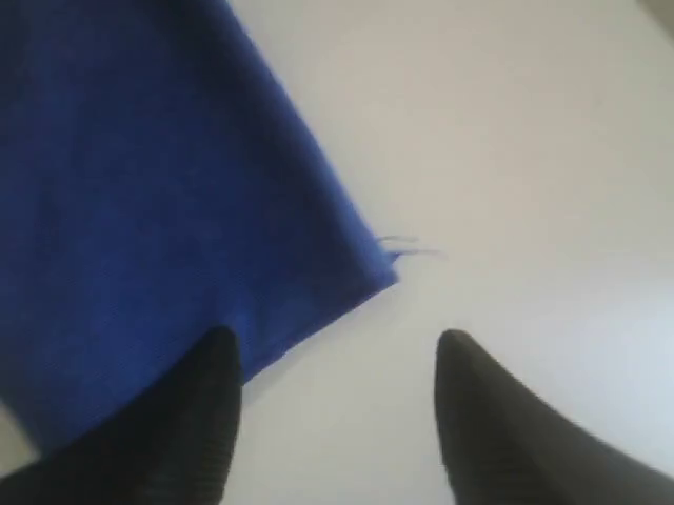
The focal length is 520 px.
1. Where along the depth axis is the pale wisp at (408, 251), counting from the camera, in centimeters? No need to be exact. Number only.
25
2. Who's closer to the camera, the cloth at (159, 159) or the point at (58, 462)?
point at (58, 462)
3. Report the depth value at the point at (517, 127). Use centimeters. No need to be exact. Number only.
29
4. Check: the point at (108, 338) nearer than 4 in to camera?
No
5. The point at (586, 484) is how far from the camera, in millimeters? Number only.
63
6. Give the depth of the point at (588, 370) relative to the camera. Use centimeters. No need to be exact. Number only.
26
